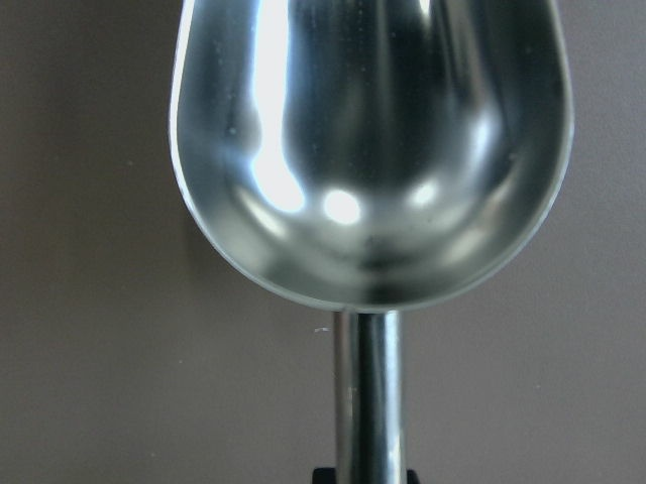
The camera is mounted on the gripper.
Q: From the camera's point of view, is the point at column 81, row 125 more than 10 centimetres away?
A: yes
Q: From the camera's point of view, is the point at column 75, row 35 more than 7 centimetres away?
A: yes
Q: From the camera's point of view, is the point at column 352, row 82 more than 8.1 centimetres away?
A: yes
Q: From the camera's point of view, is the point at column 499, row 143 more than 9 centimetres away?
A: yes
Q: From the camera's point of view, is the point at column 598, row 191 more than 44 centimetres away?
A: no
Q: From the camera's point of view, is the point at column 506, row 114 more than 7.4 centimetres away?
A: yes
